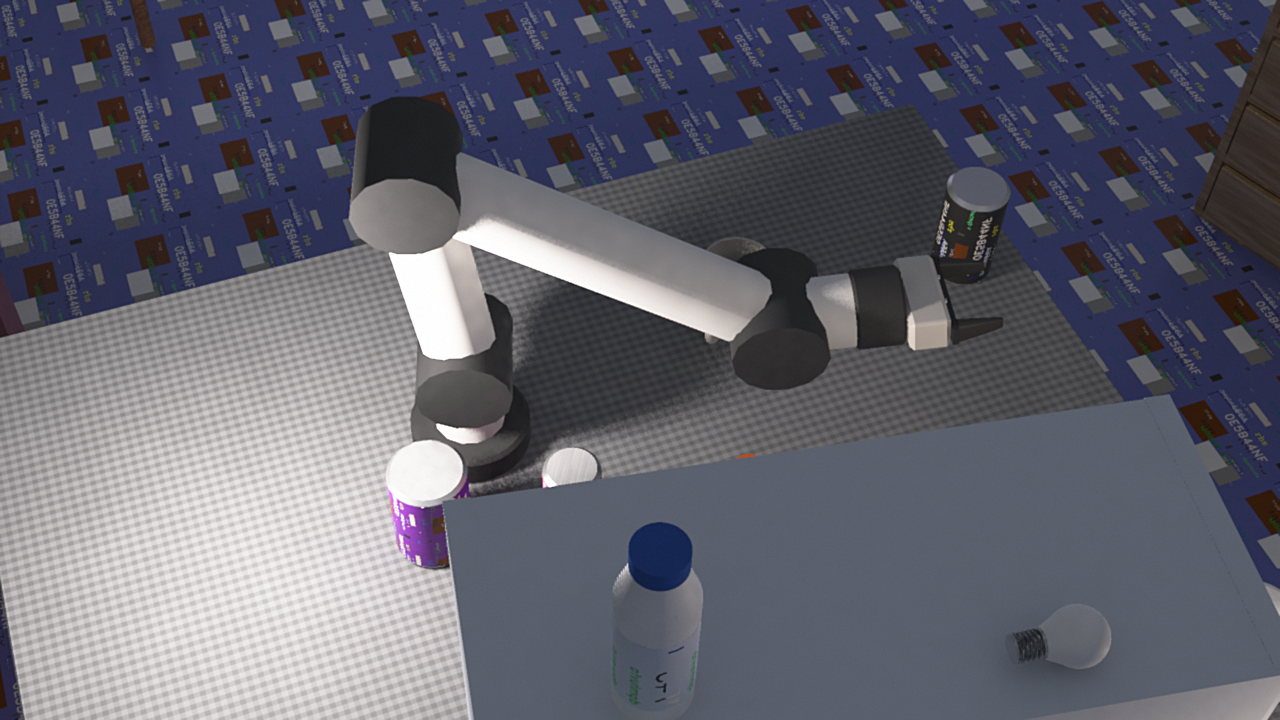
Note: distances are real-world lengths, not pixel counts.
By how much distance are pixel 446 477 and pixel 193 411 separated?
1.095 ft

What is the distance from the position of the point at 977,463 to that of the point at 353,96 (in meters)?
2.310

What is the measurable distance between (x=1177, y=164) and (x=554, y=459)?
191.0 cm

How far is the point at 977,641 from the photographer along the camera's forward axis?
0.904 m

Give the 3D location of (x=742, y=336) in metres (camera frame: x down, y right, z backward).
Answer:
(-0.021, 0.092, -1.507)

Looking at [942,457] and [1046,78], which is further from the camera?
[1046,78]

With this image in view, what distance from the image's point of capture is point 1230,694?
0.901 meters

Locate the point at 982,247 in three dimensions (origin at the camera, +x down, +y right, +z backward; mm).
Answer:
(-119, 363, -1778)

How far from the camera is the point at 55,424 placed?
1.681 meters

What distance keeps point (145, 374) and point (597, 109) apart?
151.3 centimetres

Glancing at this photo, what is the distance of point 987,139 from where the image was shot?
306.6 cm

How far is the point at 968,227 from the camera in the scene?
1.754m

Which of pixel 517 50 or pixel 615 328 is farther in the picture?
pixel 517 50

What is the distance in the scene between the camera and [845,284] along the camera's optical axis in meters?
1.528

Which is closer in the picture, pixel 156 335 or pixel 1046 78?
pixel 156 335

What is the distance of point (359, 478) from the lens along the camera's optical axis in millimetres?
1648

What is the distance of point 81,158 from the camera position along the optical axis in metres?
2.984

